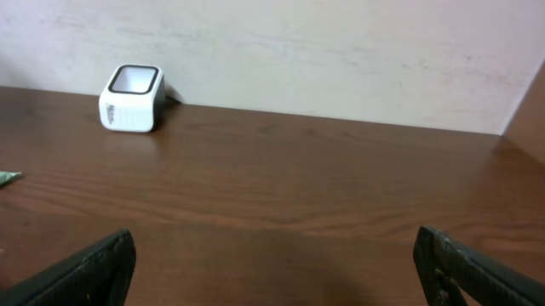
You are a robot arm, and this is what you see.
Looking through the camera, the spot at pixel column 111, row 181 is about 14.4 inches away.
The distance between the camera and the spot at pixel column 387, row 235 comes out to 13.1 inches.
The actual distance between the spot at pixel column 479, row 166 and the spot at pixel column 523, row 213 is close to 5.0 inches.
